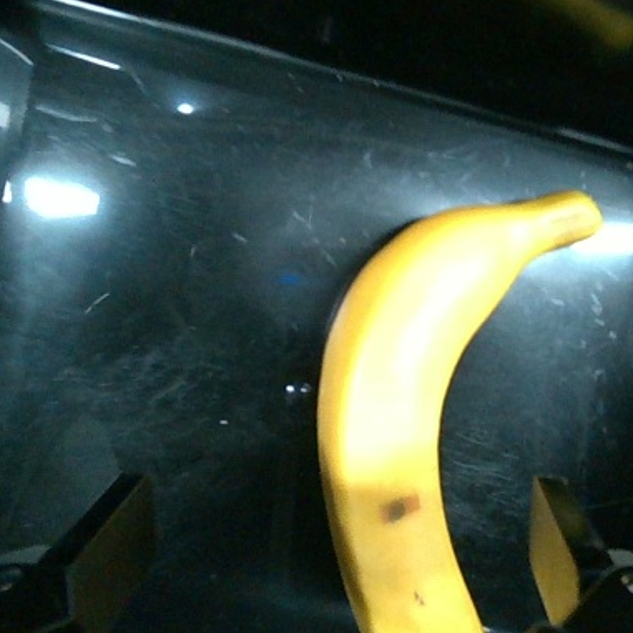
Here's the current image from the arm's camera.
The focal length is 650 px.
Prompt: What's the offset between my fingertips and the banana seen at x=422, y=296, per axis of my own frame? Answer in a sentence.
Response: The TCP reaches the banana seen at x=422, y=296 after a tool-frame translation of 2.2 centimetres right, 5.3 centimetres up and 2.4 centimetres forward.

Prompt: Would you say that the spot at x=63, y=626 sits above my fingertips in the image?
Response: No.

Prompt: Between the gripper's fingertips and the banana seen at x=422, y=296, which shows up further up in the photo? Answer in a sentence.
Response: In the photo, the banana seen at x=422, y=296 appears further up.

